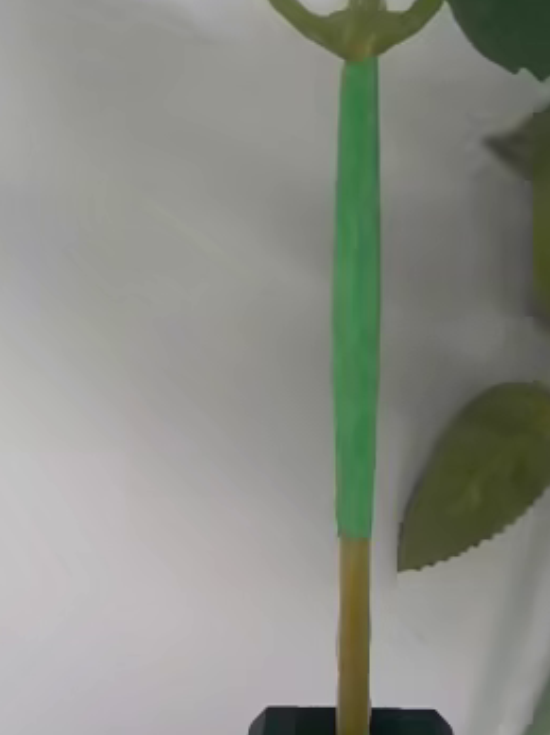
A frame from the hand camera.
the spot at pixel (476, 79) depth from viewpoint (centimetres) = 20
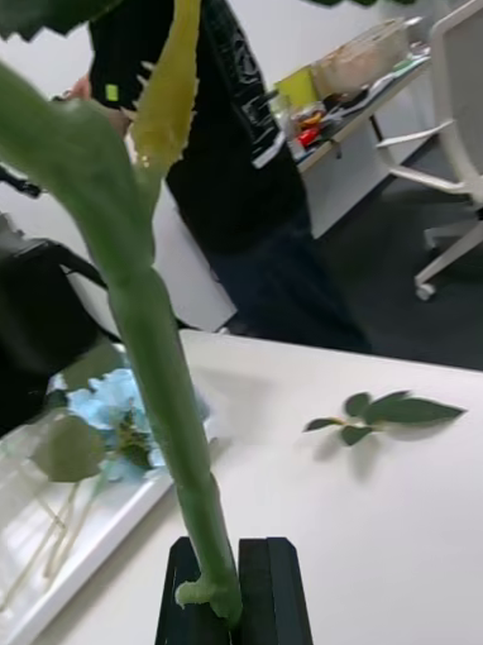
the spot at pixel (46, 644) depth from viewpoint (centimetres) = 51
